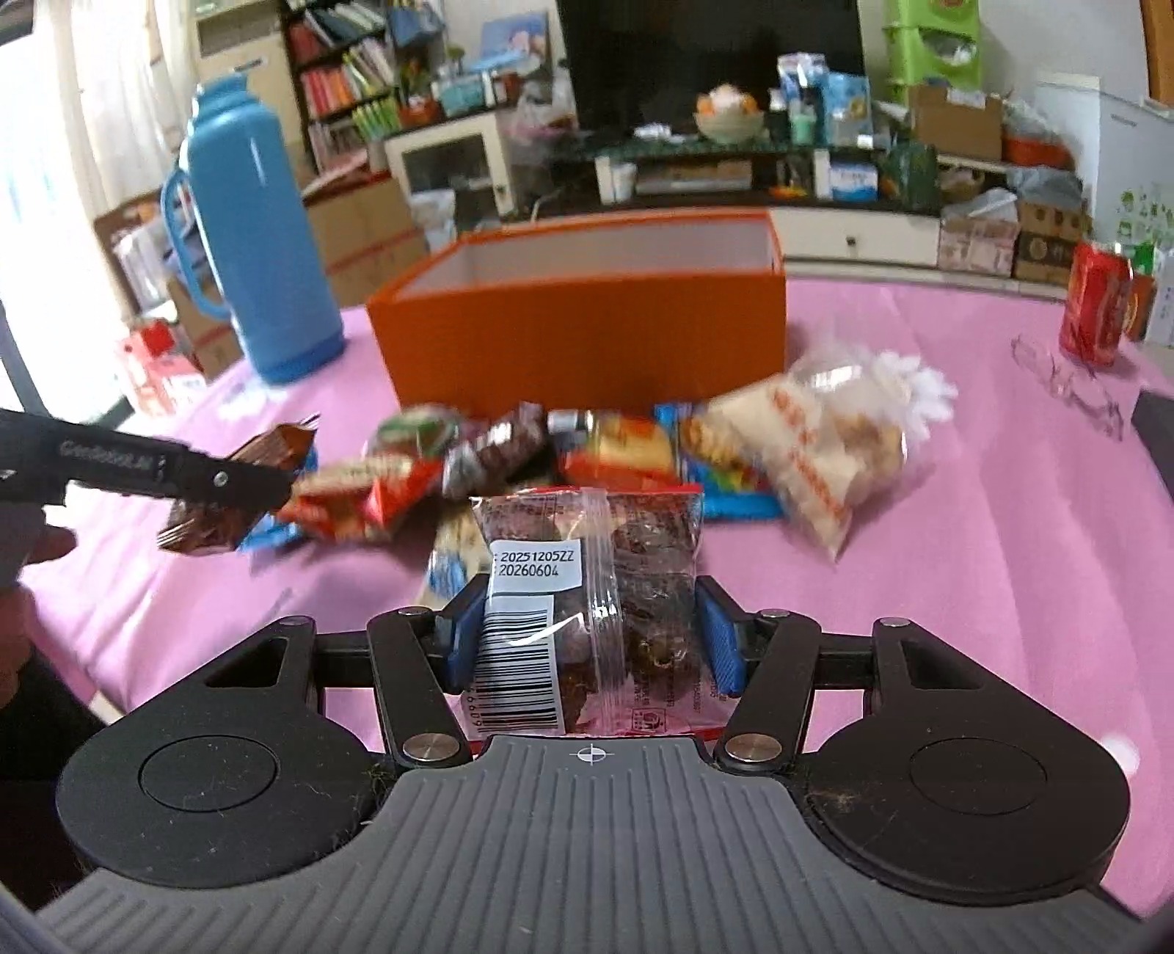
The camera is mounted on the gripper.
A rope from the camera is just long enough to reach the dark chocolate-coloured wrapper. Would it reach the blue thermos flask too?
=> No.
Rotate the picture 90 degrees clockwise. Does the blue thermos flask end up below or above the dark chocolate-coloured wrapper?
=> Above.
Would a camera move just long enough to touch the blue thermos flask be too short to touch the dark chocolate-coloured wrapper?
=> No.
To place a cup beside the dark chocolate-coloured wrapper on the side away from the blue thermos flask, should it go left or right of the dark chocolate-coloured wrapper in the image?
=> Right.
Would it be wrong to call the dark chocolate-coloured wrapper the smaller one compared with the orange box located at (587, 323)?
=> No.
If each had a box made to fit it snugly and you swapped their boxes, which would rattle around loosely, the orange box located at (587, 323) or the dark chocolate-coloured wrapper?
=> The dark chocolate-coloured wrapper.
